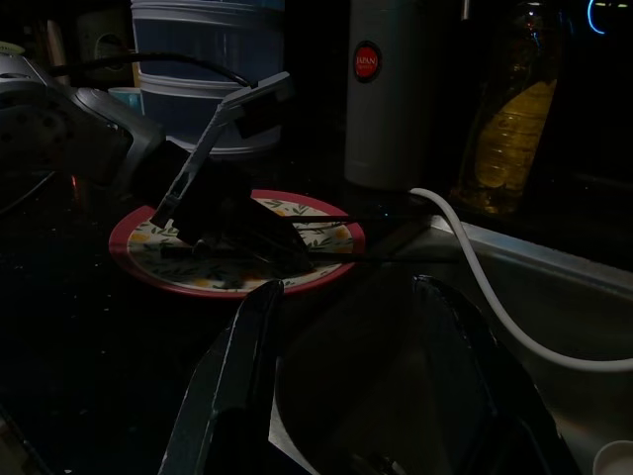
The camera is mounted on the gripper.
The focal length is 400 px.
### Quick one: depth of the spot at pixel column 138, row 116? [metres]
0.276 metres

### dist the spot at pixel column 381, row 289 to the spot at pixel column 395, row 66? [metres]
0.257 metres

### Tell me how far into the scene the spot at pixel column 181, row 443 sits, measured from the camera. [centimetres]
6.3 centimetres

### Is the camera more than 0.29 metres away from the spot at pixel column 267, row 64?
yes

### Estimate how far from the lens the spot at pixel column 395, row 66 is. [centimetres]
45.9 centimetres

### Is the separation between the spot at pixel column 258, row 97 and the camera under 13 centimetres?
no

